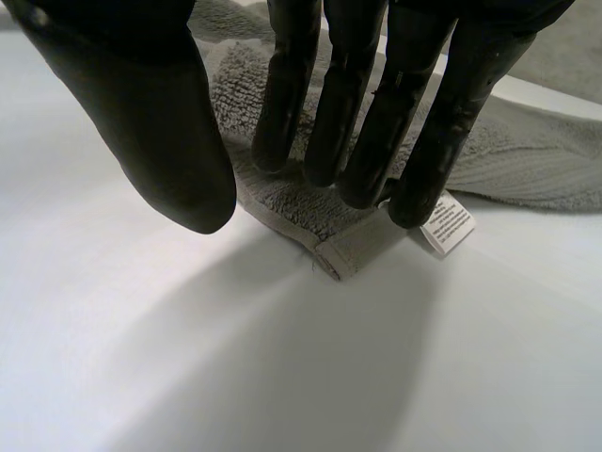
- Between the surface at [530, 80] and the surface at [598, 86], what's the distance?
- About 3.5 inches
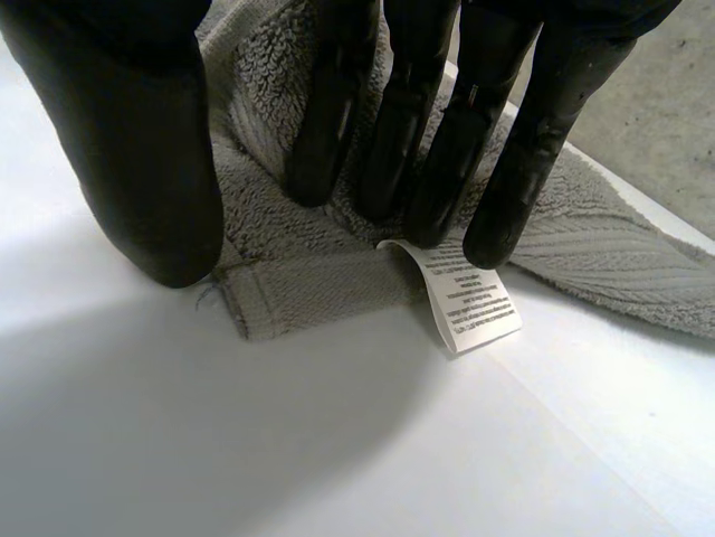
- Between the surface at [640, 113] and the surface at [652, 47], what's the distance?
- About 2.9 inches
